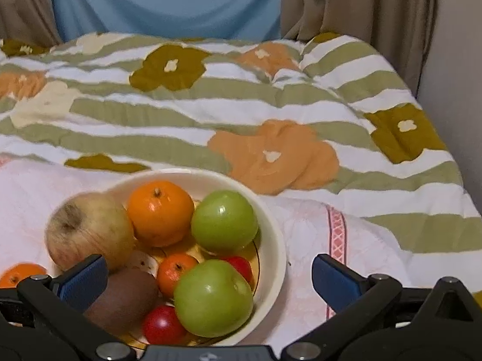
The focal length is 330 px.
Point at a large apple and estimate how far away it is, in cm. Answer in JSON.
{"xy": [213, 298], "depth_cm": 19.5}
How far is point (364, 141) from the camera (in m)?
0.667
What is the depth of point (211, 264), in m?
0.214
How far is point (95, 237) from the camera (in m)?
0.222
